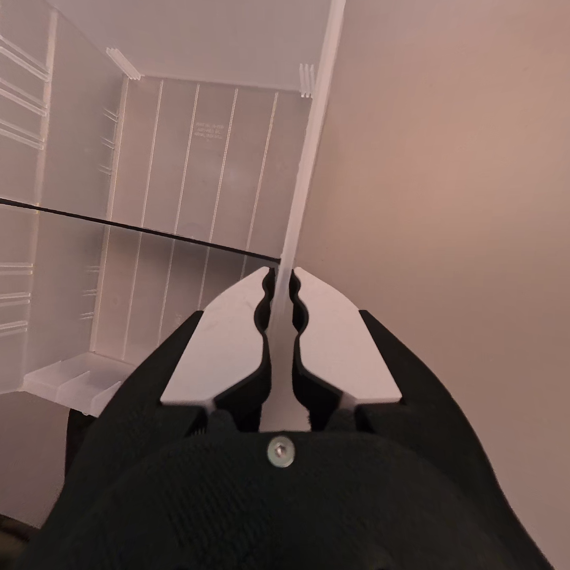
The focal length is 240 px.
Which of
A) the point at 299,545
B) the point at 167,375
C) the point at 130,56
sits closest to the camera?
the point at 299,545

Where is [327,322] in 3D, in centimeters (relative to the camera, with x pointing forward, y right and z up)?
(9.0, 1.6, -1.4)

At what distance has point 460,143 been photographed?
0.567 ft

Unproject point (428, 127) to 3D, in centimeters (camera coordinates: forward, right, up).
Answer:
(17.6, 10.5, 11.6)

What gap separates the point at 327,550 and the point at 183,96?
28.0 cm

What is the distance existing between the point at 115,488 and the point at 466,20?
299 mm

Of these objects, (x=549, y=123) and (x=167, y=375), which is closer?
(x=167, y=375)

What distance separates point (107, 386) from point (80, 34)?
0.885 ft

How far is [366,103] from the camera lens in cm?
18.1

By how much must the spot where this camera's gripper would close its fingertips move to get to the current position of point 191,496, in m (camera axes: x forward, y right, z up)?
(-0.101, -0.016, -0.046)

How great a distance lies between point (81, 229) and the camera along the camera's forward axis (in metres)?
0.209

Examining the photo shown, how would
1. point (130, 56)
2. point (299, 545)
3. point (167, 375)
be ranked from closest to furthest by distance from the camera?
point (299, 545)
point (167, 375)
point (130, 56)

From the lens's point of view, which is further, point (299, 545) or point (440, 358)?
point (440, 358)

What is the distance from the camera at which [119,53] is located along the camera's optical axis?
19.2 cm

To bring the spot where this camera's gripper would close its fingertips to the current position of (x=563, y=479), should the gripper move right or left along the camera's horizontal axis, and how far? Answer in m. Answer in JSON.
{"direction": "right", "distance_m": 0.208}

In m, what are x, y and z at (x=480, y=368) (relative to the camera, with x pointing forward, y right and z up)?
(0.182, 0.148, -0.063)

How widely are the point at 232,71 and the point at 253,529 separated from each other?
0.258 metres

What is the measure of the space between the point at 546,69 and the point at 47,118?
34.4 centimetres

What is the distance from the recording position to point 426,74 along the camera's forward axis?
0.173 meters

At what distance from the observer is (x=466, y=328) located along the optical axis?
181 millimetres

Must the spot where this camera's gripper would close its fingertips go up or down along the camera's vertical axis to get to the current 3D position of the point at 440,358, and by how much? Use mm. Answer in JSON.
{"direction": "down", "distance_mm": 64}

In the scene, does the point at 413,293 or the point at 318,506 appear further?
the point at 413,293

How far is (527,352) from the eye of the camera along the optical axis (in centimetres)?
17.5

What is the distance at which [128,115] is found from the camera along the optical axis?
0.214 m

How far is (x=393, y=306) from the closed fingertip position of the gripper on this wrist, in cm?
10.1

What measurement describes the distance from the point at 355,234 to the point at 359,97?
0.339 feet

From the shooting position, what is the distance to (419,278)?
0.185 meters
